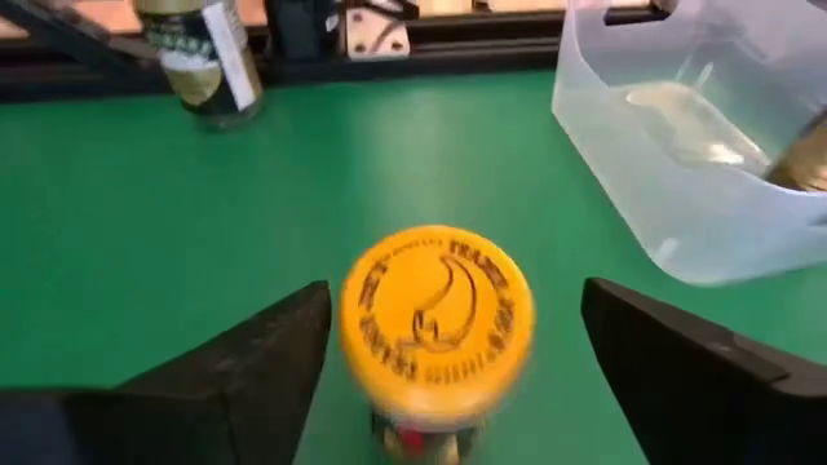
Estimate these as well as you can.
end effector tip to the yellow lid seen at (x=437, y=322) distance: 0.9 cm
